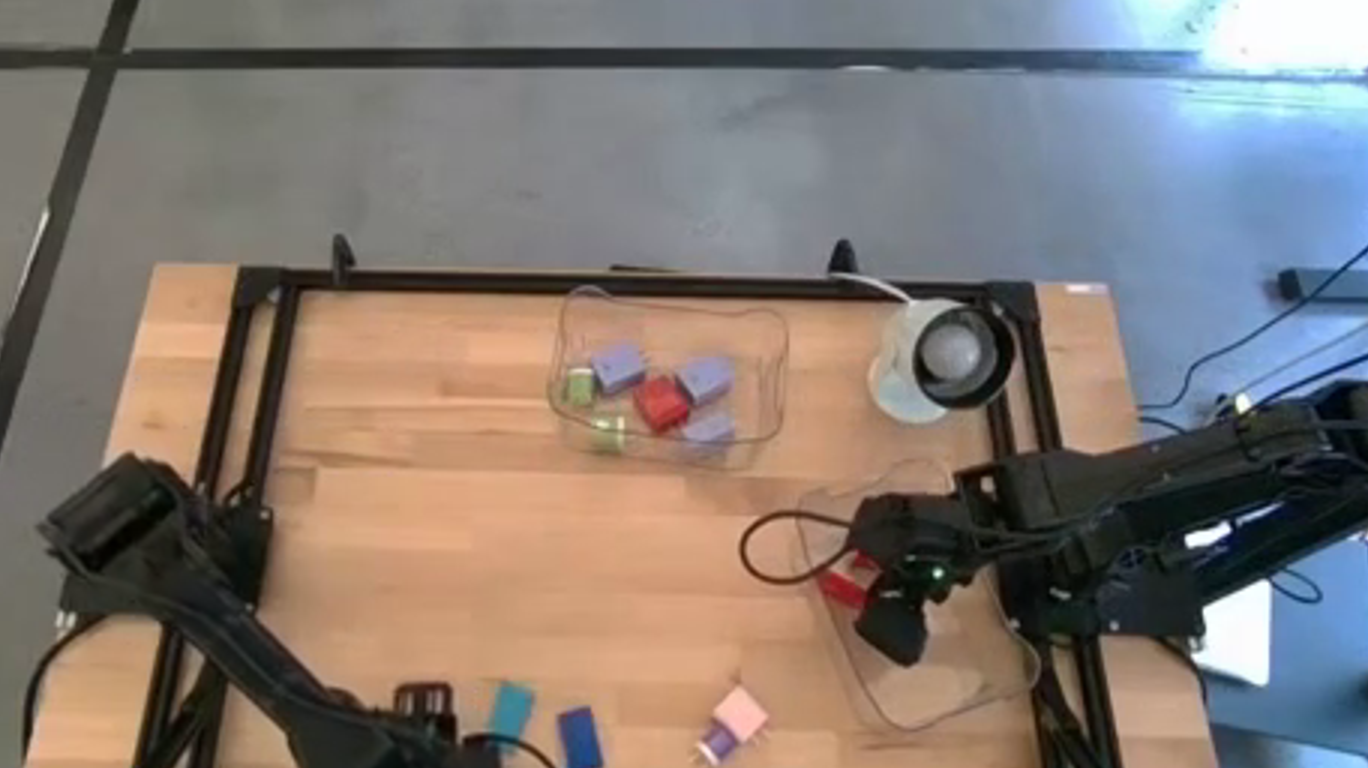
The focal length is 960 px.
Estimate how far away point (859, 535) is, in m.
0.887
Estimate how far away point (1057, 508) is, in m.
0.753
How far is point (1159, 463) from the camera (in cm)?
73.4
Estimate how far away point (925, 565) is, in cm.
87.1
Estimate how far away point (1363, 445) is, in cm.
71.7
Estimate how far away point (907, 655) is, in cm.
85.8
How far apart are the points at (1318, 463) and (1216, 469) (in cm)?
6.8
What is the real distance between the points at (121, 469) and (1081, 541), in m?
0.827
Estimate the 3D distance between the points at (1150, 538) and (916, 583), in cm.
21.1
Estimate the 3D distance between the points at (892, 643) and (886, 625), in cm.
1.7
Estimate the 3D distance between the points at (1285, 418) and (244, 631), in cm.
76.6
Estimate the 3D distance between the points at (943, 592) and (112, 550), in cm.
69.9
